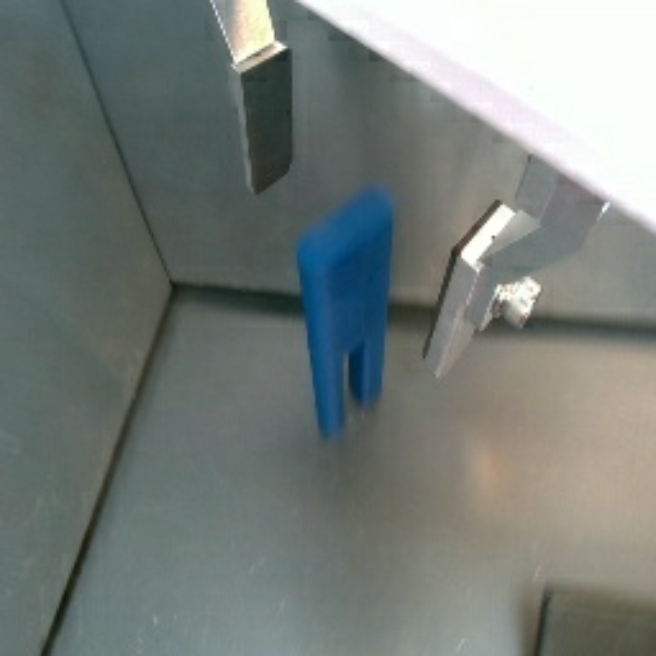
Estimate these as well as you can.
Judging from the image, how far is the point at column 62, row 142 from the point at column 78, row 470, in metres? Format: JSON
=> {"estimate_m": 0.144}
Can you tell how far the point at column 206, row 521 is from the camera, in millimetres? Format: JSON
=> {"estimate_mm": 203}
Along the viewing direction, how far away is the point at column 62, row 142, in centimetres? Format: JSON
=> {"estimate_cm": 23.5}
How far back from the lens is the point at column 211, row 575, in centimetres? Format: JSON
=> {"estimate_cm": 19.1}
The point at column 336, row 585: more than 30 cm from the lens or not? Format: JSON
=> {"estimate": false}
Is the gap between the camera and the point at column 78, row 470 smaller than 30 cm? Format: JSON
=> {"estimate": true}
